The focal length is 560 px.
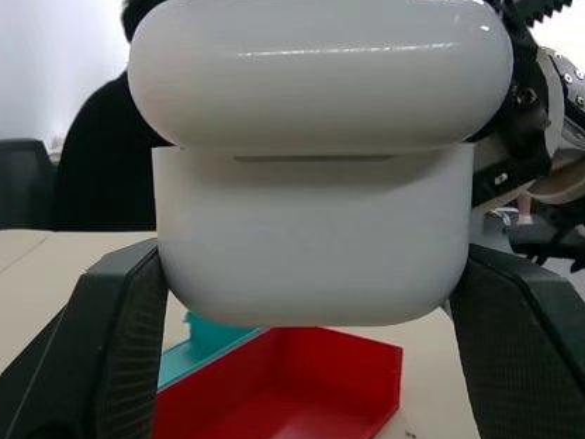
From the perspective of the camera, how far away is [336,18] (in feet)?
0.238

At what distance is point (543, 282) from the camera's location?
0.253 feet

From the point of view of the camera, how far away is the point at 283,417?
12.43 inches

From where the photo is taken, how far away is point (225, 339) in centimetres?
40.4

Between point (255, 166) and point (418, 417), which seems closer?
point (255, 166)

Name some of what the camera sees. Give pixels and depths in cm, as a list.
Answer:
- white case (315, 158): 8.3 cm
- red tray (298, 424): 31.0 cm

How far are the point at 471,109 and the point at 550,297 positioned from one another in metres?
0.027

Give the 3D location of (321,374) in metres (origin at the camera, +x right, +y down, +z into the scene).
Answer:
(0.017, 0.095, 0.339)

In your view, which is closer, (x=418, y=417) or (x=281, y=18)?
(x=281, y=18)

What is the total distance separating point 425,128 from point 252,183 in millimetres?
27

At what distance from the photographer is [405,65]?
0.071 m

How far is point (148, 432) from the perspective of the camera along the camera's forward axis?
8.1cm

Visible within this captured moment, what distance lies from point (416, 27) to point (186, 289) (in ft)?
0.173

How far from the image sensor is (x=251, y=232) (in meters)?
0.086

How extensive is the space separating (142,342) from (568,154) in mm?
250

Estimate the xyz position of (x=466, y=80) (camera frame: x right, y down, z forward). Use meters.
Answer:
(0.022, -0.018, 0.072)

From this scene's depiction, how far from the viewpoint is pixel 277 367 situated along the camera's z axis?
1.152 ft

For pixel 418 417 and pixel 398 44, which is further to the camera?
pixel 418 417
